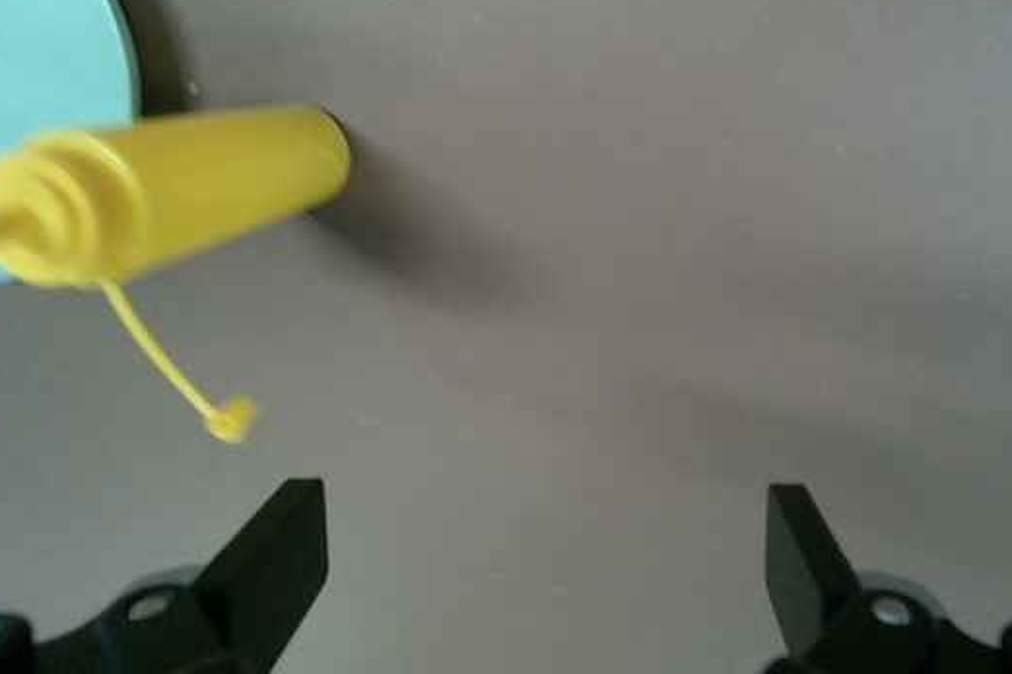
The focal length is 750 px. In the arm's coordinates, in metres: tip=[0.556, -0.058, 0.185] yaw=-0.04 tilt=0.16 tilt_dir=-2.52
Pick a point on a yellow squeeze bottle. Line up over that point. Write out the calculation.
Yellow squeeze bottle: pixel (86, 208)
Going straight down, the gripper lands at: (627, 271)
Error right in the image ~ -0.136 m
Error up in the image ~ 0.055 m
Image right, in the arm's axes = (cos(yaw), sin(yaw)) = (cos(-0.04), sin(-0.04)) = (0.999, -0.040)
Image up, in the arm's axes = (-sin(yaw), cos(yaw)) = (0.040, 0.999)
Move = error right * image right + error up * image up = -0.136 * (0.999, -0.040) + 0.055 * (0.040, 0.999) = (-0.134, 0.060) m
Goal = tip + move = (0.556, -0.058) + (-0.134, 0.060) = (0.422, 0.002) m
Length of the move = sqrt((-0.134)**2 + 0.060**2) = 0.147 m
Lined up to begin with (within 0.02 m)? 0.147 >= 0.02, so no
